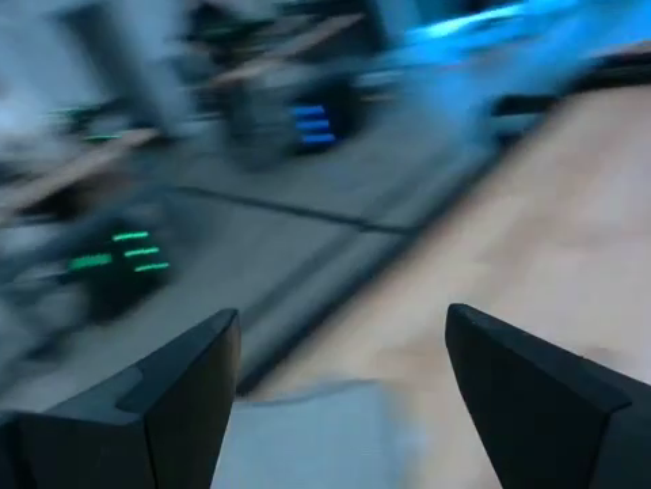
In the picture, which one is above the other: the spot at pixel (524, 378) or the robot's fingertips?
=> the robot's fingertips
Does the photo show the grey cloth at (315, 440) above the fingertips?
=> no
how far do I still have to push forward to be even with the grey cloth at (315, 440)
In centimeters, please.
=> 15.5
